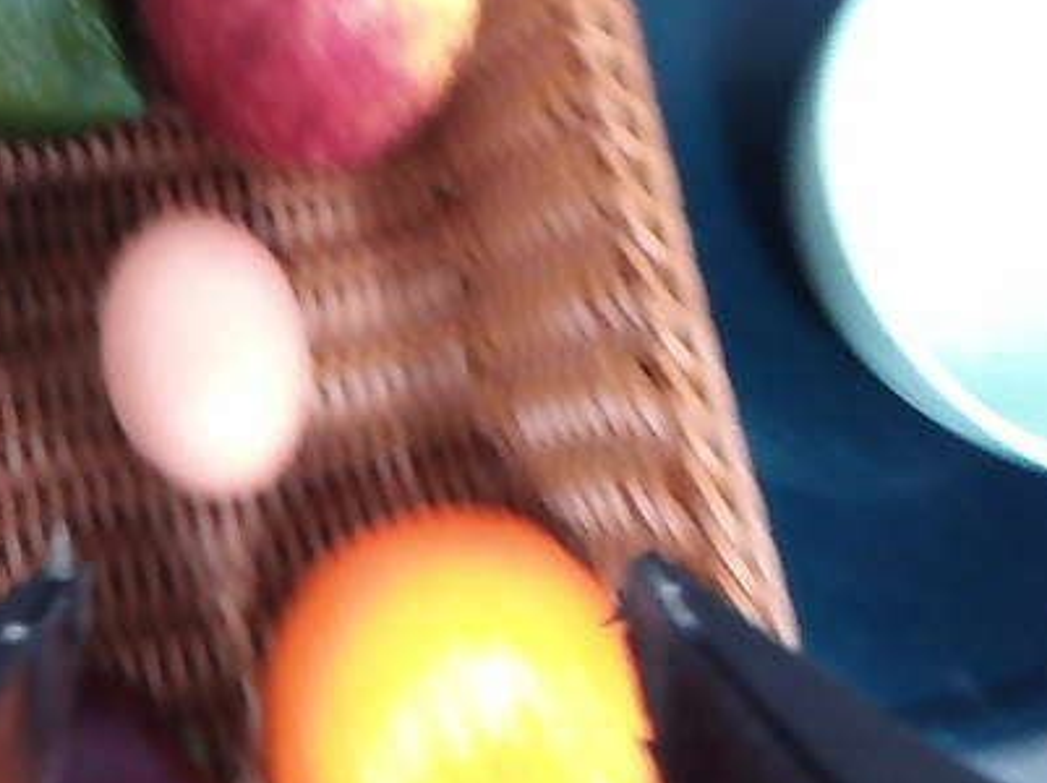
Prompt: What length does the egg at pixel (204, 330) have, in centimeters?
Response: 6.0 cm.

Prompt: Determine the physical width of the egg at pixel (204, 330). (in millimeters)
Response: 43 mm.

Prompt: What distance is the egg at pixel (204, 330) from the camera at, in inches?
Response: 9.4 in.

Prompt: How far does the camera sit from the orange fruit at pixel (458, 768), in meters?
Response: 0.213 m.

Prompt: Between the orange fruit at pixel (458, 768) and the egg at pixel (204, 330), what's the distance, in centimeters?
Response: 9.6 cm.

